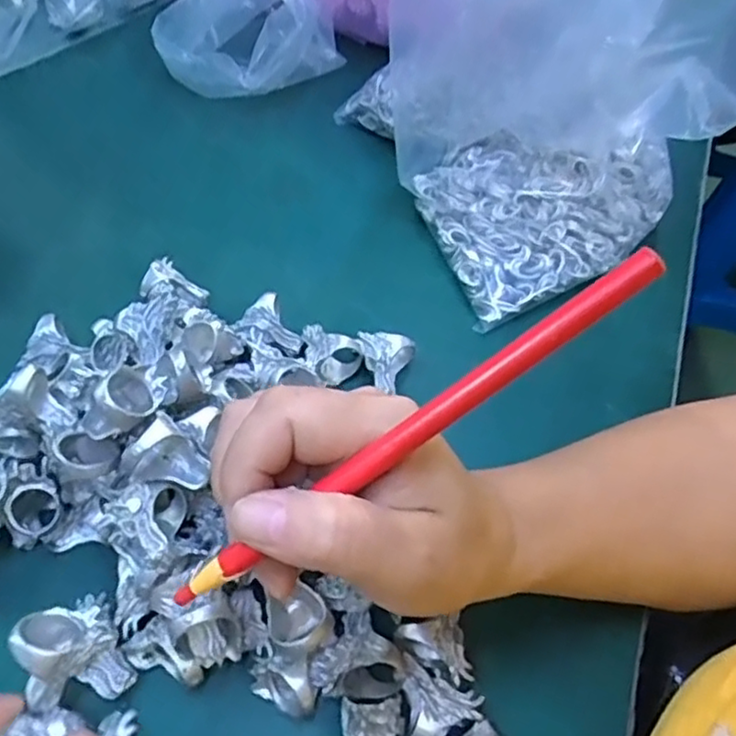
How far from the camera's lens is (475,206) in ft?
1.362

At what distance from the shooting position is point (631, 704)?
0.974 ft

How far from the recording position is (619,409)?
1.208ft

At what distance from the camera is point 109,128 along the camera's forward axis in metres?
0.473

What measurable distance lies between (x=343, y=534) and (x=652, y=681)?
251 millimetres

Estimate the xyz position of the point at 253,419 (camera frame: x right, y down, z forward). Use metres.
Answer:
(-0.033, 0.015, 0.193)

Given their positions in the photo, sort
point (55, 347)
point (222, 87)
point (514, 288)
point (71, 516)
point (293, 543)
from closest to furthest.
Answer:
point (293, 543) < point (71, 516) < point (55, 347) < point (514, 288) < point (222, 87)

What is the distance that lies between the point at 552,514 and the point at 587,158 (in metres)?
0.253

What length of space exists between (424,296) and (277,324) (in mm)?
93

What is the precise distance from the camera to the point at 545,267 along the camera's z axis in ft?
1.310

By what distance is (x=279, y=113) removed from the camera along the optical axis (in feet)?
1.611

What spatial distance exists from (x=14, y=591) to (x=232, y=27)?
0.408 m

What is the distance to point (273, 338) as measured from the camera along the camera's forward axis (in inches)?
14.38

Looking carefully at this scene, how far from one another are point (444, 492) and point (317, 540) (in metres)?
0.046

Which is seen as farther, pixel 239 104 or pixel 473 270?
pixel 239 104

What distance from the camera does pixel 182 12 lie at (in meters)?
0.469

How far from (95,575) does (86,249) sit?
0.673 ft

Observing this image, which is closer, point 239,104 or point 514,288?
point 514,288

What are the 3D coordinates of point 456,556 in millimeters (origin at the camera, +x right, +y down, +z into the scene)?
(27, 57, 201)

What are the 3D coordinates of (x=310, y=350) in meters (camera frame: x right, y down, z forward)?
(-0.032, -0.010, 0.363)

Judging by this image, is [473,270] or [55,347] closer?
[55,347]

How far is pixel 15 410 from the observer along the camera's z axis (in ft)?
0.953

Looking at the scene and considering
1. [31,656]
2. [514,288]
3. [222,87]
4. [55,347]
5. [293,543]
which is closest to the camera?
[293,543]
